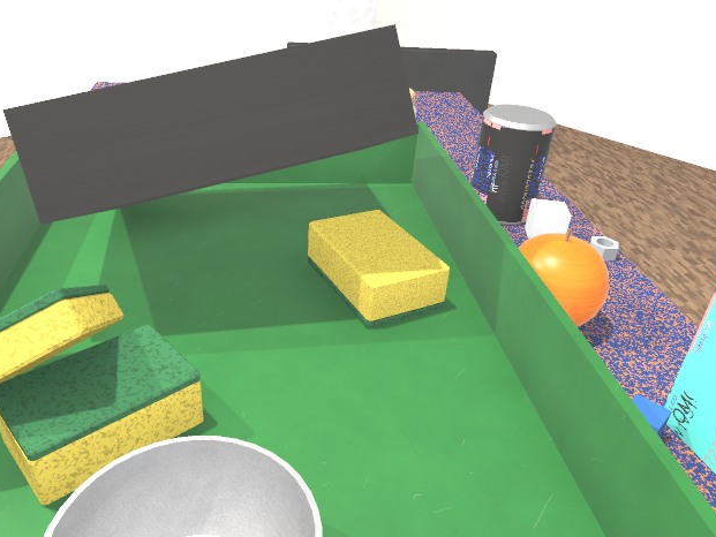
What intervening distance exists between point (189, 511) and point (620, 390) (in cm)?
23.3

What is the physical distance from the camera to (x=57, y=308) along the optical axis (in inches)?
12.13

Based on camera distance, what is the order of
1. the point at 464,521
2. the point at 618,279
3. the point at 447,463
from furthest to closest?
1. the point at 618,279
2. the point at 447,463
3. the point at 464,521

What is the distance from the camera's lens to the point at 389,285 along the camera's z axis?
0.464m

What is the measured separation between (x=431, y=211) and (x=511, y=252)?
0.679 ft

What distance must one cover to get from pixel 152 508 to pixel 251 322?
7.33 inches

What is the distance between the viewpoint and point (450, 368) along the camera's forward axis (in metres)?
0.445

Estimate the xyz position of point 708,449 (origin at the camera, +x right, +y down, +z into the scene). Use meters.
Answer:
(0.217, 0.113, 0.384)

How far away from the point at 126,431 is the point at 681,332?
1.418 feet

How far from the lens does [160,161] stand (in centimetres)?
39.7

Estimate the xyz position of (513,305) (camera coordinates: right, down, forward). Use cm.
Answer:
(11.3, 2.7, 44.7)

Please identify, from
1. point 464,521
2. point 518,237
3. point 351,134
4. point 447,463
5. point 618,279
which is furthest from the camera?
point 518,237

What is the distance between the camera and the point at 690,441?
15.62 inches

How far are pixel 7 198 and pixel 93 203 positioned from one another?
0.164 m

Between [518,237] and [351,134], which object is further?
[518,237]

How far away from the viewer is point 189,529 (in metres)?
0.311

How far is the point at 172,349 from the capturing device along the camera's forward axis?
1.239 ft

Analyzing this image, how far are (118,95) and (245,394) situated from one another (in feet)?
0.682

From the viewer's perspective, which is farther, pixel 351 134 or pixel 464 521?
pixel 351 134

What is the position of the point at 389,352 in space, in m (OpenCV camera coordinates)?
(0.023, 0.062, 0.455)

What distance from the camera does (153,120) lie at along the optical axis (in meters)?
0.392

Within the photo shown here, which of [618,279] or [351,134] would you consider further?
[618,279]

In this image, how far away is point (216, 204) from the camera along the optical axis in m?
0.644
